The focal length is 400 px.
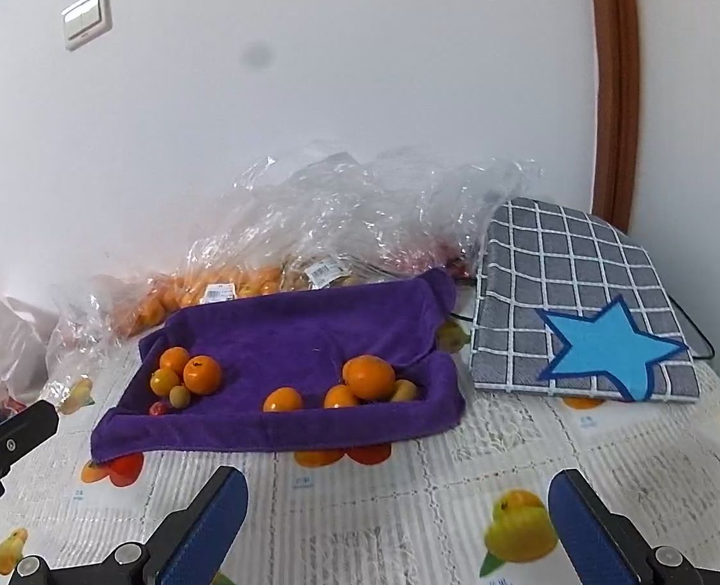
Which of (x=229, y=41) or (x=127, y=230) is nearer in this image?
(x=229, y=41)

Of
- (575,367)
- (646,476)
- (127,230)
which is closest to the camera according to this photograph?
(646,476)

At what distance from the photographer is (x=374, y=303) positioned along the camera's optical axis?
472mm

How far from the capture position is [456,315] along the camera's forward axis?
18.02 inches

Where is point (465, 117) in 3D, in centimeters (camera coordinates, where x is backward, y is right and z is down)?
(-55.5, 15.2, -27.4)

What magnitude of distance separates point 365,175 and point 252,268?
0.22m

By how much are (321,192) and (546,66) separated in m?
0.41

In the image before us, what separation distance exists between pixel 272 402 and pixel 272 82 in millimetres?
451

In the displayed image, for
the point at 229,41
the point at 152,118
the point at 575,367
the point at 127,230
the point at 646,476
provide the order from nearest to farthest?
the point at 646,476
the point at 575,367
the point at 229,41
the point at 152,118
the point at 127,230

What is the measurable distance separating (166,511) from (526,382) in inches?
13.14

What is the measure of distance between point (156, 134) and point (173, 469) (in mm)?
490

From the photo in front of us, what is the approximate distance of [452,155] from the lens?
1.913 ft

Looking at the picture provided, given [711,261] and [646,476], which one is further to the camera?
[711,261]

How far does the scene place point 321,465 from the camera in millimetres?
299

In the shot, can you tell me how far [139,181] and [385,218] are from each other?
406 mm

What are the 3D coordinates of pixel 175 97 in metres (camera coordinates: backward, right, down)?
(-0.511, -0.285, -0.309)

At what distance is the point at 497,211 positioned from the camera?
505 millimetres

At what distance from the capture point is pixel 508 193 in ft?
1.57

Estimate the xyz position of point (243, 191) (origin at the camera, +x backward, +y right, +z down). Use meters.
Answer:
(-0.576, -0.176, -0.158)

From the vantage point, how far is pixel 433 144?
57.5 cm

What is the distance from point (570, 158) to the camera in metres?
0.58

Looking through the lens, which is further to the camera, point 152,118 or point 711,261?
point 152,118

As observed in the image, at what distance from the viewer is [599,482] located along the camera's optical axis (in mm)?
234
